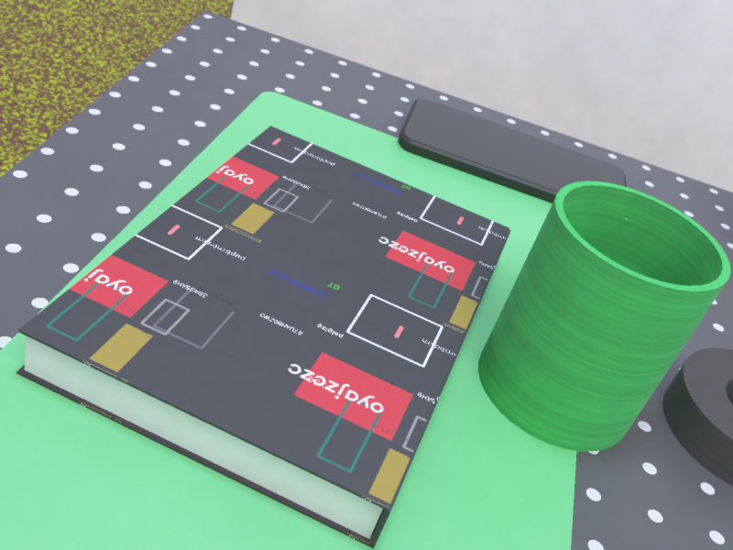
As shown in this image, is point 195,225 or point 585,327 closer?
point 585,327

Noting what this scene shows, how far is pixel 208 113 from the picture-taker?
46.7 cm

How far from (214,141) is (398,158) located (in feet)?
0.351

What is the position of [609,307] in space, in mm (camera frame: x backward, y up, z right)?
(-291, -11, 84)

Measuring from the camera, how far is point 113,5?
2.506 m

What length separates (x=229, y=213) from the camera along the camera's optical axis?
35.9cm

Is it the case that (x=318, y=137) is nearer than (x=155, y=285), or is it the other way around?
(x=155, y=285)

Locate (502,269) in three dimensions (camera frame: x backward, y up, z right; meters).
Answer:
(-0.421, 0.003, 0.068)

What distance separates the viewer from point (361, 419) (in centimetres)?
28.4

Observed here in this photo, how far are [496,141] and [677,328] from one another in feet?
0.813

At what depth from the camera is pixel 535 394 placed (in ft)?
1.055

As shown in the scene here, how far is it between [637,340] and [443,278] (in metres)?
0.095

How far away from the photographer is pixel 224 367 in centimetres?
28.6

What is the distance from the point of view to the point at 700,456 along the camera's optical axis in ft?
1.129

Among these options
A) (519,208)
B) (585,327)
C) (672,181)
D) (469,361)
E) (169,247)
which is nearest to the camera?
(585,327)

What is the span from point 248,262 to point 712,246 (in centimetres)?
17.9

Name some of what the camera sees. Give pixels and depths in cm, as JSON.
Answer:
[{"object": "book", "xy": [279, 327], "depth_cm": 31.0}]

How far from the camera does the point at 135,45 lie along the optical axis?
2332 millimetres
